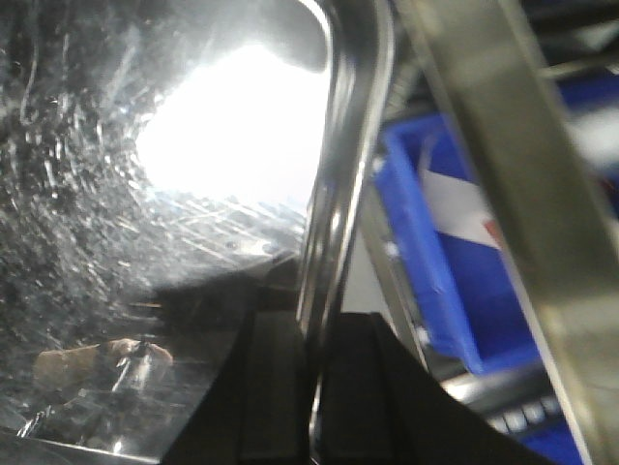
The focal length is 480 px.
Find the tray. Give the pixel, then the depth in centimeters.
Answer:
[146, 243], 16.6 centimeters

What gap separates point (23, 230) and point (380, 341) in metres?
0.130

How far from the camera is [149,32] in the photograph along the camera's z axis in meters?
0.154

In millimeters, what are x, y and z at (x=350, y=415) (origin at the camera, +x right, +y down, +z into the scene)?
(7, 33, 79)

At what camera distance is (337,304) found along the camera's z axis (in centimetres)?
10.8

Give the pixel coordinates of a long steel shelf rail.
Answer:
(503,174)

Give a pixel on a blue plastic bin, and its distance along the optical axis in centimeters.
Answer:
[435,272], 64.7 centimeters

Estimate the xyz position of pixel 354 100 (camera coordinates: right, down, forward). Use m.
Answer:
(0.014, -0.036, 0.149)

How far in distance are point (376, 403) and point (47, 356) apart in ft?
0.442

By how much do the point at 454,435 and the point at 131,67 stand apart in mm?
141

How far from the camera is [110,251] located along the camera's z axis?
167 millimetres

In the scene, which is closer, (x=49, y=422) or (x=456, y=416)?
(x=456, y=416)

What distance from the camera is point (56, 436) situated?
16.9 centimetres

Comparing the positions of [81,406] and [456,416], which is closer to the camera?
[456,416]

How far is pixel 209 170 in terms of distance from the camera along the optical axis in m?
0.163

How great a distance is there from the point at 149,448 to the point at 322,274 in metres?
0.099

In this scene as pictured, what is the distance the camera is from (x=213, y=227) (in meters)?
0.165

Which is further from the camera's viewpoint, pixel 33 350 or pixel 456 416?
pixel 33 350

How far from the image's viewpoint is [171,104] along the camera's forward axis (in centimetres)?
15.9

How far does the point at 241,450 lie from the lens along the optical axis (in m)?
0.069
